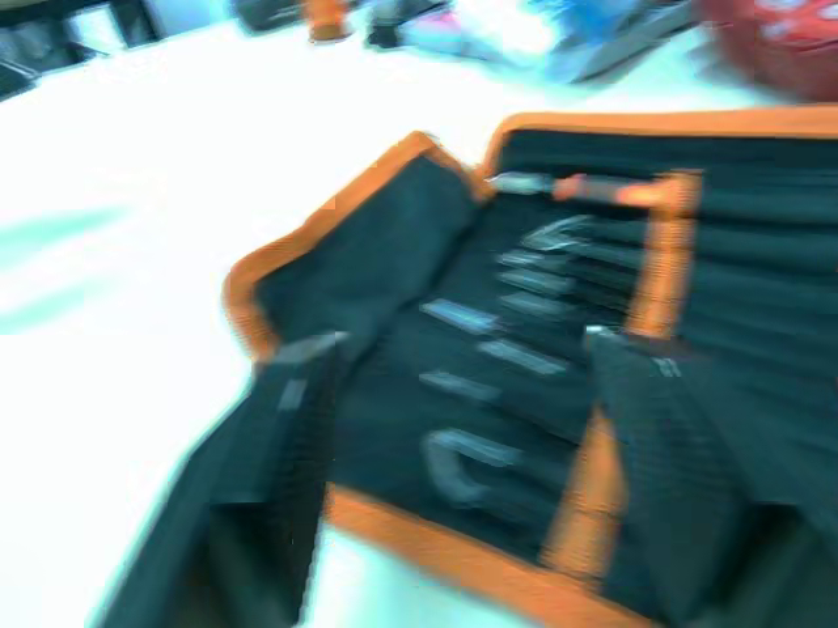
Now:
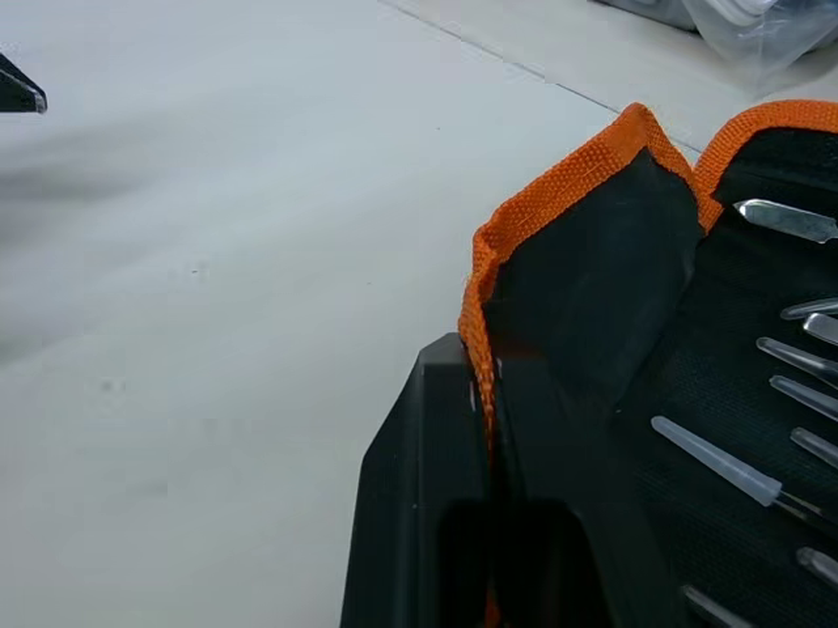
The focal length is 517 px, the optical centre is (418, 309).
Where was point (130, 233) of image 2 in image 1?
[112, 265]
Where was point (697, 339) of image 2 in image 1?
[463, 264]
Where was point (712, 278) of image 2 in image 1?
[479, 228]
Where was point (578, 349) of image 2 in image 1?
[374, 274]
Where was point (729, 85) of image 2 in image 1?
[535, 105]
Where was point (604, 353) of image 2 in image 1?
[394, 276]
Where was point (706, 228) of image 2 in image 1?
[477, 199]
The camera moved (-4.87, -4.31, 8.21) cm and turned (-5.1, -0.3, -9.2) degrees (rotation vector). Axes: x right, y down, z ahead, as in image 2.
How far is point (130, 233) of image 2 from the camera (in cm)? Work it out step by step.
Match in image 1: (112, 265)
Lens distortion: small
With the camera's turn undone = (112, 265) rotated by (5.1, 0.3, 9.2) degrees = (126, 169)
Disparity in y = 169 - 233 = -64 px
Pixels from centre = 169 - 309 = -140 px
Depth = (focal length * move down - pixels from centre * move ahead) / disparity = (517 * (-4.31) - (-140) * 8.21) / (-64) = (-2228.27 - (-1149.4)) / (-64) = -1078.87 / (-64) = 16.9 cm
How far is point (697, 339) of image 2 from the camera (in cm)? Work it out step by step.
Match in image 1: (463, 264)
Lens distortion: small
With the camera's turn undone = (463, 264) rotated by (5.1, 0.3, 9.2) degrees = (477, 225)
Disparity in x = 477 - 697 = -220 px
Pixels from centre = 477 - 418 = 59 px
Depth = (focal length * move right - pixels from centre * move ahead) / disparity = (517 * (-4.87) - 59 * 8.21) / (-220) = (-2517.79 - 484.39) / (-220) = -3002.18 / (-220) = 13.6 cm
